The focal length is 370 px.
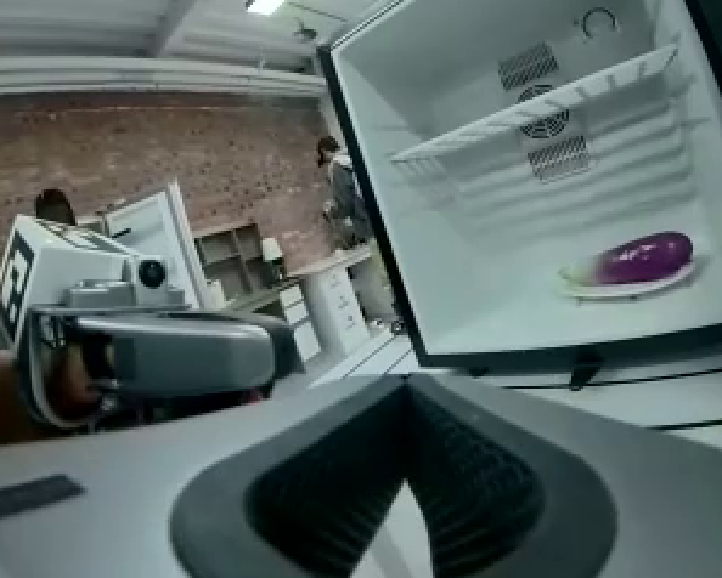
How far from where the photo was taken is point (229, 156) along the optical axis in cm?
315.9

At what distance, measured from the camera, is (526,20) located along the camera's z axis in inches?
15.25

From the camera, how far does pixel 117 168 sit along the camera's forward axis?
2462 millimetres

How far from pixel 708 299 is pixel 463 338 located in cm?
28.9

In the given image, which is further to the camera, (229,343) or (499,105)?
(499,105)

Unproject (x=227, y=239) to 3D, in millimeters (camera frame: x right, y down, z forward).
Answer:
(-1123, -387, 3022)

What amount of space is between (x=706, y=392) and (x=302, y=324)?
2.946 m

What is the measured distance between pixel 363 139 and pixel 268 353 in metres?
0.365

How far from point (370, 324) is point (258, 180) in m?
1.741

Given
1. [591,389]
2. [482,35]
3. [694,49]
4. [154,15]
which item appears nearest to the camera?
[694,49]

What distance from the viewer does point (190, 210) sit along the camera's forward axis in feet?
9.466

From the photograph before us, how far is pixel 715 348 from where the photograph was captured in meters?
0.288

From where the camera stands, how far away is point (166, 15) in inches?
85.11

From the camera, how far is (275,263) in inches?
127.74

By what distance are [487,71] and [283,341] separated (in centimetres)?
54.2

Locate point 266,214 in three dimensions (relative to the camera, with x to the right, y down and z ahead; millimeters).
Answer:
(-902, -674, 3399)

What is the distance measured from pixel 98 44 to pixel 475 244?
332.3 centimetres

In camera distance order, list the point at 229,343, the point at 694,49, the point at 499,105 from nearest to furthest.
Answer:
the point at 229,343 → the point at 694,49 → the point at 499,105

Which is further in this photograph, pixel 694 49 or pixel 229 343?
pixel 694 49

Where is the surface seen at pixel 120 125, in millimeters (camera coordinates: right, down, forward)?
(-1925, -1173, 2462)

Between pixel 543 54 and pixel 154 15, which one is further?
pixel 154 15

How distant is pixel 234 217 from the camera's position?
3.164 meters

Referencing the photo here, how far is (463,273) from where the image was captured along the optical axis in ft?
1.861
